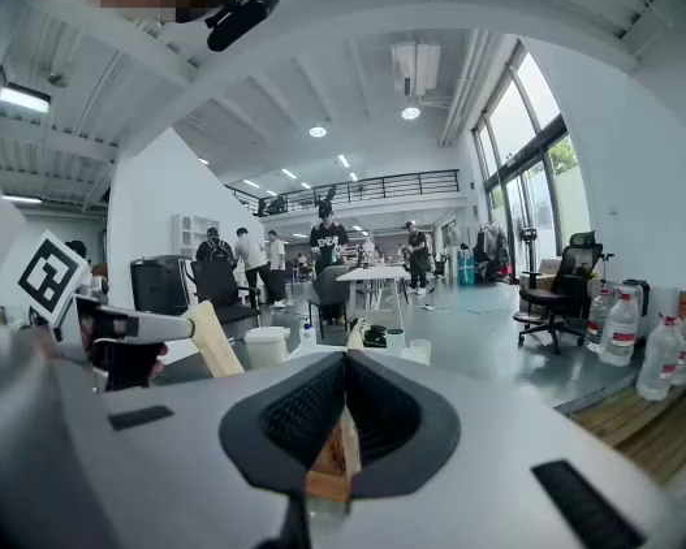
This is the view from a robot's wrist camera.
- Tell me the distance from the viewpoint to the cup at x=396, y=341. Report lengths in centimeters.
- It's roughly 75 centimeters from the lens.
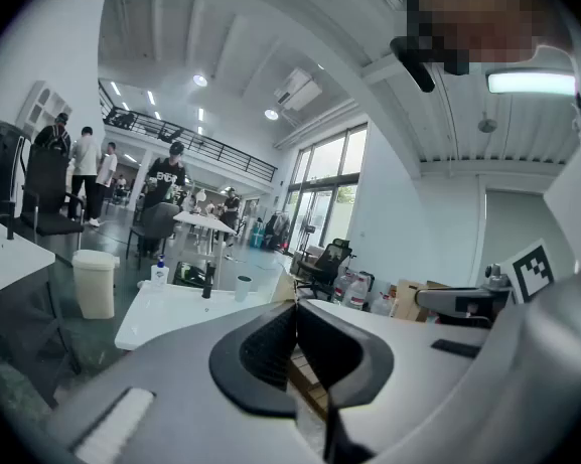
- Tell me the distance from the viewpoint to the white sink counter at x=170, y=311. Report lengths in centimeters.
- It's roughly 46 centimeters from the lens.
